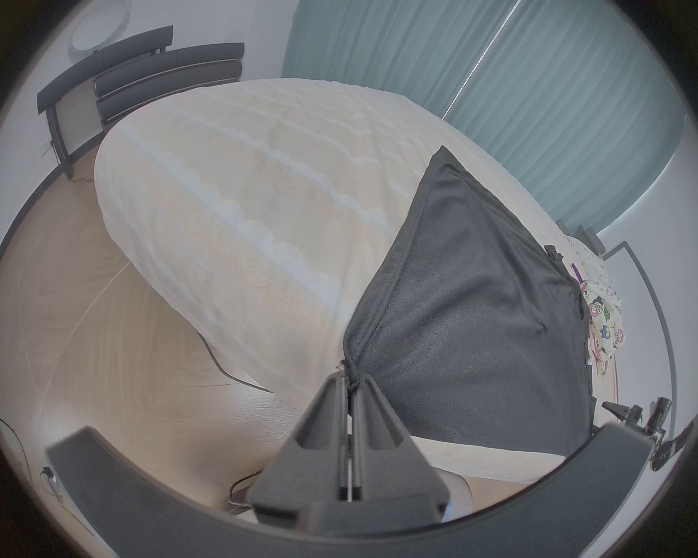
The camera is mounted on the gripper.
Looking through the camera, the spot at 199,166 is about 12.0 centimetres away.
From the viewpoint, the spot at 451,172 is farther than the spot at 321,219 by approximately 11.5 centimetres.
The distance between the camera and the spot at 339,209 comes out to 14.3 centimetres.
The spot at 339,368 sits 10.1 centimetres from the camera.
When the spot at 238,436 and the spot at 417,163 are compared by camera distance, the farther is the spot at 238,436.
